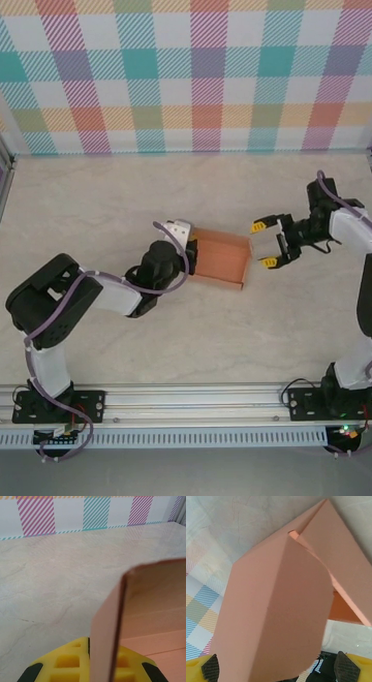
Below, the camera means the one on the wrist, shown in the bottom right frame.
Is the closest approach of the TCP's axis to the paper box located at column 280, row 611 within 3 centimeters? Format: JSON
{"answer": true}
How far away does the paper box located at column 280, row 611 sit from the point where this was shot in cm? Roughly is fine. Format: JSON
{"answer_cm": 11}
